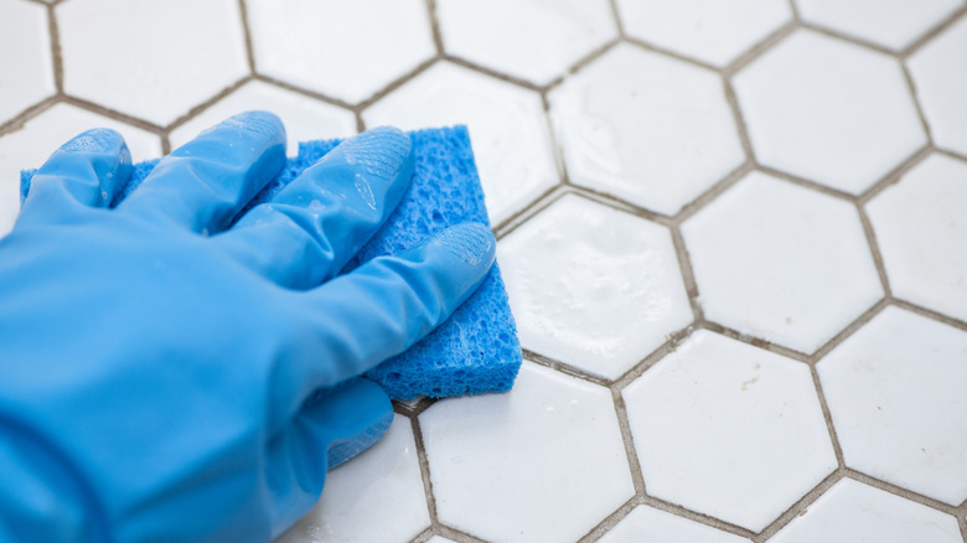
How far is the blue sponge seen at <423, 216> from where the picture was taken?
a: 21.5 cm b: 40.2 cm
b
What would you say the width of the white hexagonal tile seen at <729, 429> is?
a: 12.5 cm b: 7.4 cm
b
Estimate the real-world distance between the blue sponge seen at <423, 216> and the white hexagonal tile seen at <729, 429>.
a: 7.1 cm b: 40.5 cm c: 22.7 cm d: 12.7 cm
d
